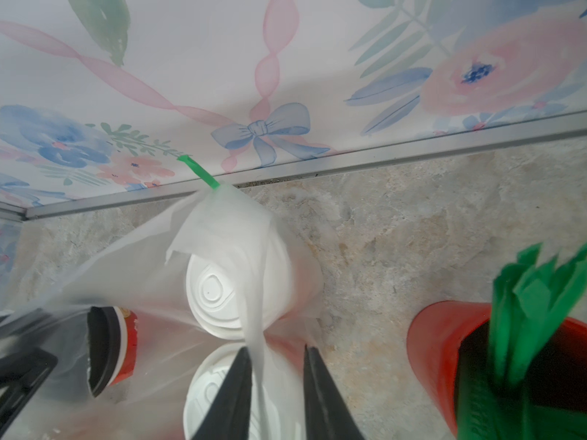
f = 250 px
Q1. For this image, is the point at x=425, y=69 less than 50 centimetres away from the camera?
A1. Yes

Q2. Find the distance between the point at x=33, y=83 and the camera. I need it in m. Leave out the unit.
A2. 0.254

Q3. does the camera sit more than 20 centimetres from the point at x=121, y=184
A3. Yes

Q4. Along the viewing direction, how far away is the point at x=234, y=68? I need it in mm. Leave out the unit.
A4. 252

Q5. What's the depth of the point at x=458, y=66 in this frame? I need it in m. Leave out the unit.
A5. 0.260

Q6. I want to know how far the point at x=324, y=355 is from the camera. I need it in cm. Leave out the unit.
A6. 32.0

